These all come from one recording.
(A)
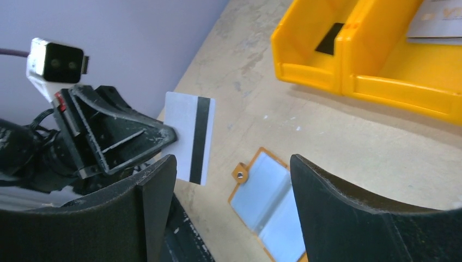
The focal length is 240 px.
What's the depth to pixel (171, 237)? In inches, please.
17.0
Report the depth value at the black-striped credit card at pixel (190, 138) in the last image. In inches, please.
9.0
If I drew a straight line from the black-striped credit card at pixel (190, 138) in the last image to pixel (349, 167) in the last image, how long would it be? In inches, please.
7.1
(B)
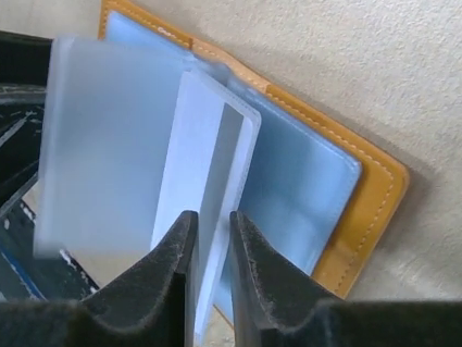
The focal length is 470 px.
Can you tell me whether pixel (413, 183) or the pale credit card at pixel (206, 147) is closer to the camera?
pixel (413, 183)
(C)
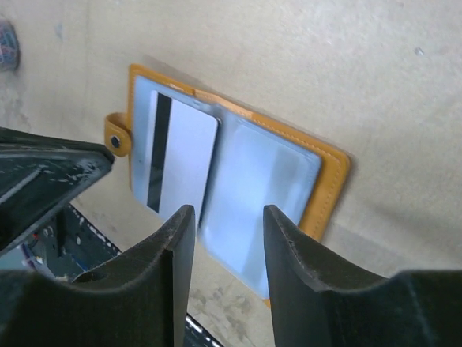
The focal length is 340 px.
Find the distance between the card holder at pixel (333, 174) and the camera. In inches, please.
6.3
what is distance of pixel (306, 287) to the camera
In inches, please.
2.6
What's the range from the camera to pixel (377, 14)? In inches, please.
5.3
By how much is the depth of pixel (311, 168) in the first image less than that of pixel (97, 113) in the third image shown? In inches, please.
7.1
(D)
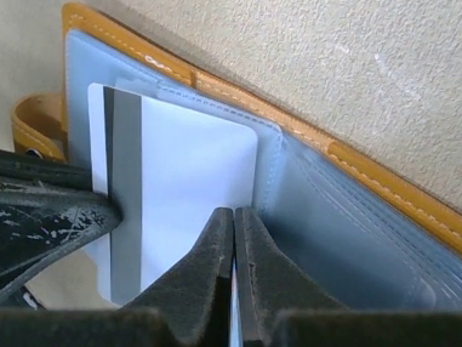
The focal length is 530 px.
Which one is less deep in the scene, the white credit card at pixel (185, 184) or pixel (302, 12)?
pixel (302, 12)
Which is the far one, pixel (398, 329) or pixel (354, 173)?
pixel (354, 173)
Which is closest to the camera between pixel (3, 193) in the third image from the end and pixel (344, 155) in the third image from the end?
pixel (344, 155) in the third image from the end
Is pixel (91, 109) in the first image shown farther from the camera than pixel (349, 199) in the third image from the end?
yes
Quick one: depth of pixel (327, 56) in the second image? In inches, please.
6.1
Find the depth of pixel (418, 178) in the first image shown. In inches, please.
8.7
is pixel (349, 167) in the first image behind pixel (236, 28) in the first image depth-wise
no
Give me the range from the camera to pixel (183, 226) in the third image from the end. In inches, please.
4.9
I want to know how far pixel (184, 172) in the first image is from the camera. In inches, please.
9.3
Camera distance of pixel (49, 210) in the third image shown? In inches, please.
7.6
